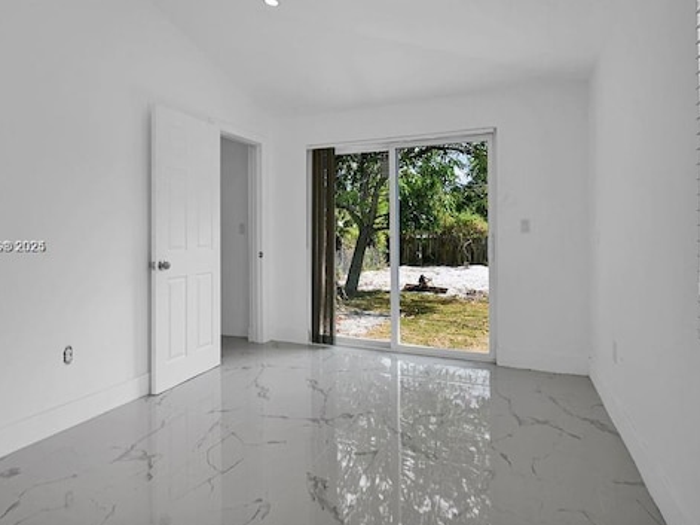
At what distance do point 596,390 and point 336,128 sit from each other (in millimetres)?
3028

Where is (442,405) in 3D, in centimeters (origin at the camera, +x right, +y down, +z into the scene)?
(58, 90, 332)

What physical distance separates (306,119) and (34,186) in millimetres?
2736

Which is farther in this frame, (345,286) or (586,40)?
(345,286)

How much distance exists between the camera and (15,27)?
2592 mm

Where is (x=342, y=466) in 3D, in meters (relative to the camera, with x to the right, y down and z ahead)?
(-0.04, 0.96, 2.46)

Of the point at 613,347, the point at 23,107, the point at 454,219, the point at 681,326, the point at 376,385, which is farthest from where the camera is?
the point at 454,219

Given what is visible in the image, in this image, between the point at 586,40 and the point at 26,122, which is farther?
the point at 586,40

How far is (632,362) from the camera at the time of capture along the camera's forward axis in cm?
265

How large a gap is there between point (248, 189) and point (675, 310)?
3861 millimetres

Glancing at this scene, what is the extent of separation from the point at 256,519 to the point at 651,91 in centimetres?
237

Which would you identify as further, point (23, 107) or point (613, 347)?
point (613, 347)

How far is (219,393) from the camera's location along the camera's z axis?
3.53m

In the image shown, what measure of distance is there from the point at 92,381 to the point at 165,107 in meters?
1.87

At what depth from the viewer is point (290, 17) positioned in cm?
345

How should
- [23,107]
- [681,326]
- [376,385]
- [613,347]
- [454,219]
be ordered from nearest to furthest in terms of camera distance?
1. [681,326]
2. [23,107]
3. [613,347]
4. [376,385]
5. [454,219]

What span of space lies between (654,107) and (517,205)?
6.71 ft

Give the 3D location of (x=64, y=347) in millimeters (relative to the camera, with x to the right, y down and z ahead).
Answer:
(-1648, 488, 2917)

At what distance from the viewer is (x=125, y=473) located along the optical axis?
2351 millimetres

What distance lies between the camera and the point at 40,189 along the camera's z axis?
2.74 meters

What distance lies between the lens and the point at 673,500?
195 centimetres

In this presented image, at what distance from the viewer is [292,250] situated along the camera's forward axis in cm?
505

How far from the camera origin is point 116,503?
2.09 metres
